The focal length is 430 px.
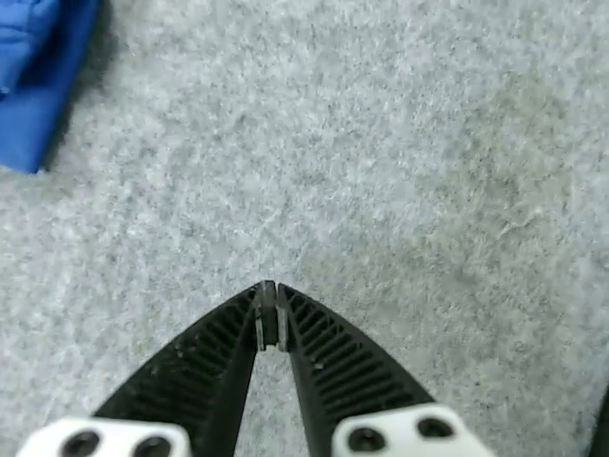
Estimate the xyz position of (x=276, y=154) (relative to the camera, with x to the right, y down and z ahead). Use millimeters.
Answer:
(-6, -24, 149)

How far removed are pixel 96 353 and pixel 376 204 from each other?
0.11 meters

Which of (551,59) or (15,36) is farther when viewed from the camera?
(551,59)

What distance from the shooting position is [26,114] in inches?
5.19

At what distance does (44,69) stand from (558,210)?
180mm

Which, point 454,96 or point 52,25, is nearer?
point 52,25

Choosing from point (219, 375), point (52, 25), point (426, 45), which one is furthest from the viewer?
point (426, 45)

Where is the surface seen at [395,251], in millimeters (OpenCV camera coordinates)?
(36, 10, 154)

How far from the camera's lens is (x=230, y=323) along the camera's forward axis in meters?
0.11

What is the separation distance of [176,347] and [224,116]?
82 mm

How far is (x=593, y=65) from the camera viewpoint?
16.1 cm

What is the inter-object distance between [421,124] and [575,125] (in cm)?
5.9

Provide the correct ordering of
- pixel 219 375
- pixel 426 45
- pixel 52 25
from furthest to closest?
pixel 426 45 → pixel 52 25 → pixel 219 375

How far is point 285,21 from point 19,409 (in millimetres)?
157

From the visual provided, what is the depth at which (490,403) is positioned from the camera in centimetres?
16.0

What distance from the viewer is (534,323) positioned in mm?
161

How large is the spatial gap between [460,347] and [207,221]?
0.332 ft

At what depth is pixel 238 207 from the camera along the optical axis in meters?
0.15

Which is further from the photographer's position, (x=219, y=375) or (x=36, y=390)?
(x=36, y=390)

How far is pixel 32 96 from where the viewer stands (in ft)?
0.43

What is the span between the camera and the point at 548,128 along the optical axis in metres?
0.16

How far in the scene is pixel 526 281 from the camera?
16.0cm

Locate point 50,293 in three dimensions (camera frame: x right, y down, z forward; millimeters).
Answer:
(-80, 23, 143)
